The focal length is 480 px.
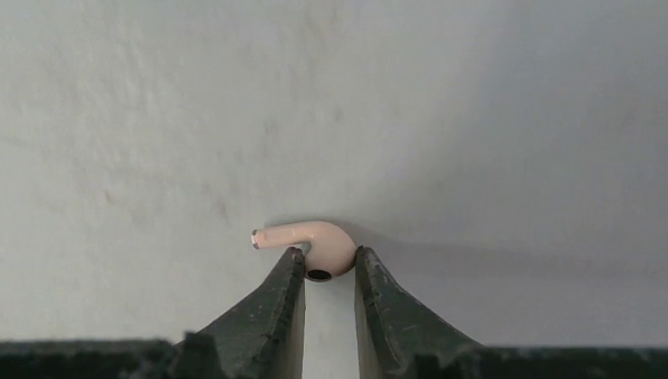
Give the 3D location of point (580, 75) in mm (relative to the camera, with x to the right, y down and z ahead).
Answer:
(66, -31, 131)

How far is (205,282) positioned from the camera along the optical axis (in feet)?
0.522

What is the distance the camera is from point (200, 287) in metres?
0.160

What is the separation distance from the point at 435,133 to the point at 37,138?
0.395ft

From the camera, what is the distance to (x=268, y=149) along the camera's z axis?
143mm

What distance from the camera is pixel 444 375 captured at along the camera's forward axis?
0.038 meters

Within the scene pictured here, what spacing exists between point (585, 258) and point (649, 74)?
0.182 feet

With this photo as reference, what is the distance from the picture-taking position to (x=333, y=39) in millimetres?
132

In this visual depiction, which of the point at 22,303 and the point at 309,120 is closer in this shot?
the point at 309,120

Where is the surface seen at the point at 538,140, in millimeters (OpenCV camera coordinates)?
(58, -14, 137)

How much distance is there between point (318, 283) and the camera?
0.155 m

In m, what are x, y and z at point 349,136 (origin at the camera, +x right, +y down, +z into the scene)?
(0.004, -0.015, 0.140)

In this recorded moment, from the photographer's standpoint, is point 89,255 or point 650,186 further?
point 89,255

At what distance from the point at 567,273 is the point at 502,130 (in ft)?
0.166

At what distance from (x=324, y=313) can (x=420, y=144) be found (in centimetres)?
6.4

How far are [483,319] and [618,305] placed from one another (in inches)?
1.65

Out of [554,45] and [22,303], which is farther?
[22,303]

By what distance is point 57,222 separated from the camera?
6.15 inches

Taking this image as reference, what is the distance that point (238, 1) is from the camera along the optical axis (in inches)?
5.15

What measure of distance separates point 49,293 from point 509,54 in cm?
16.7

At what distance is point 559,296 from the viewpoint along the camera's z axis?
0.152 metres
